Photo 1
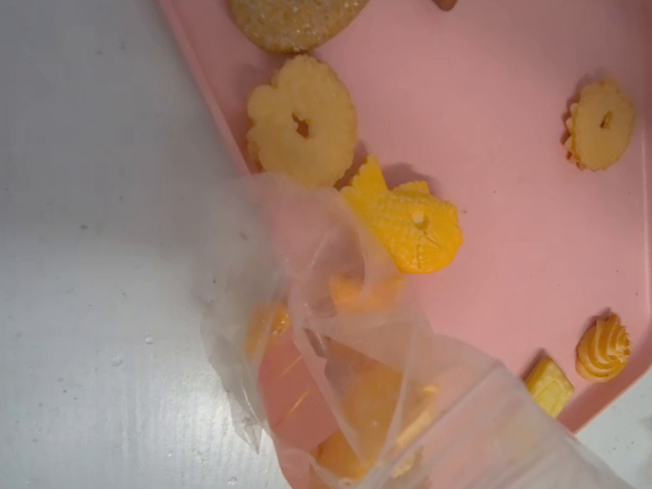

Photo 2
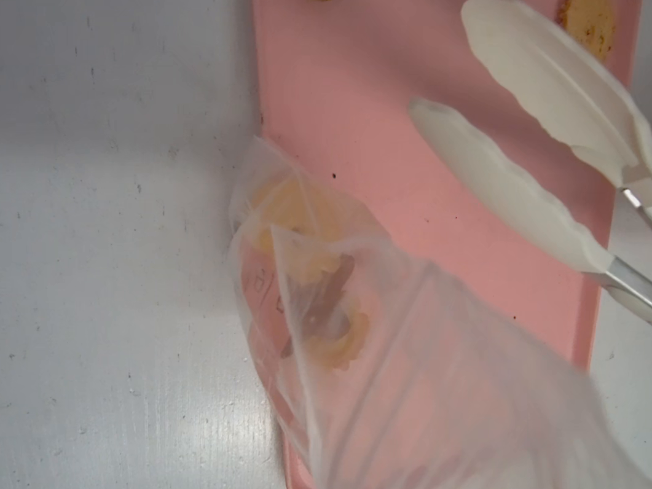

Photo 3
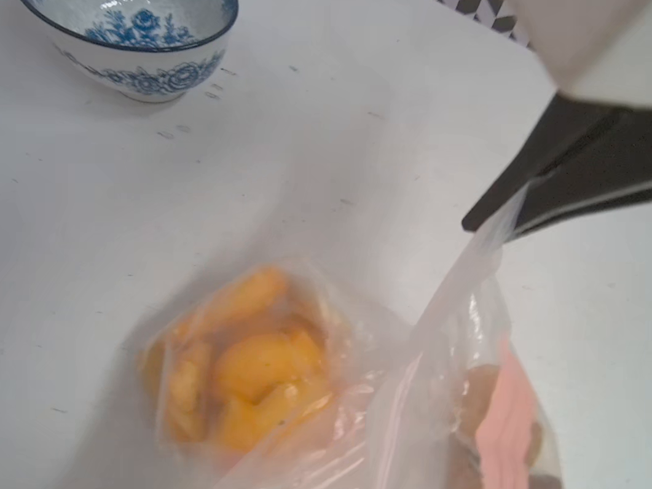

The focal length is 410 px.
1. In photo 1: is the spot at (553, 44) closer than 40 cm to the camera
yes
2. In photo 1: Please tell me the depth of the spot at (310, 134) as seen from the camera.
about 16.0 cm
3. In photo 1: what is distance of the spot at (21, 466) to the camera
about 14.3 cm
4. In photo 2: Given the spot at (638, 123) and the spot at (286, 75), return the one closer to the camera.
the spot at (638, 123)
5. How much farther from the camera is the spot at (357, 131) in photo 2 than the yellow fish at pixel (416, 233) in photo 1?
4.9 cm
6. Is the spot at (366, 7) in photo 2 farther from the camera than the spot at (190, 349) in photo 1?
yes
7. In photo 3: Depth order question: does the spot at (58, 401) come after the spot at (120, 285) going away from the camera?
no
